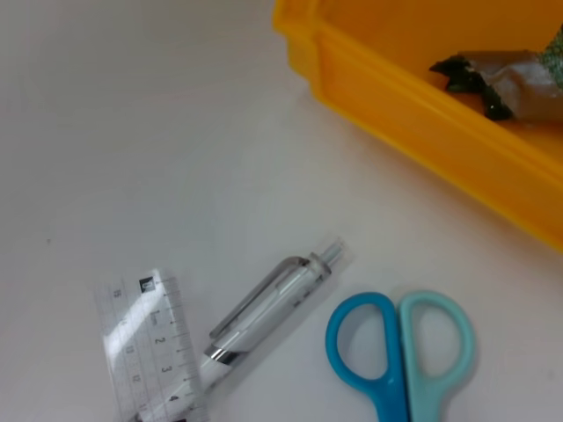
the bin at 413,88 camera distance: 15.8 cm
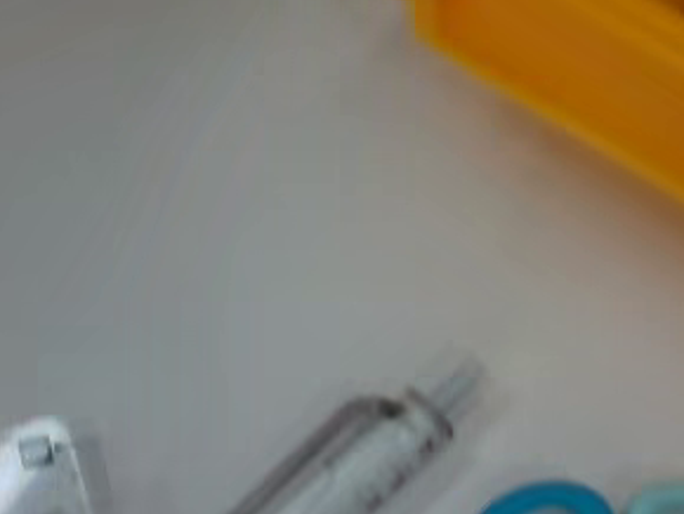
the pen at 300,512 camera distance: 22.6 cm
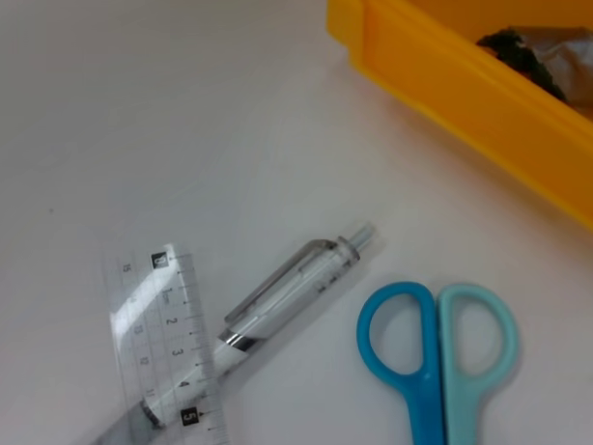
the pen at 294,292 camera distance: 19.5 cm
